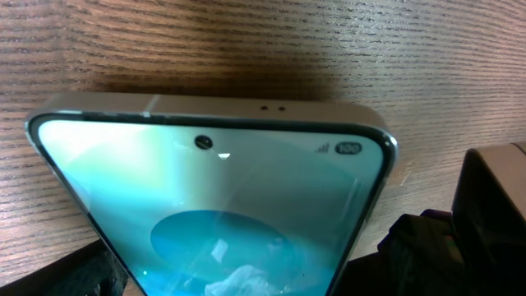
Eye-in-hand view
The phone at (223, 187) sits 4.3 cm from the gripper's fingertips.
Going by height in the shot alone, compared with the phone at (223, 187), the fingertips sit lower.
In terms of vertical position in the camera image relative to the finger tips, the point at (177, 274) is further down.
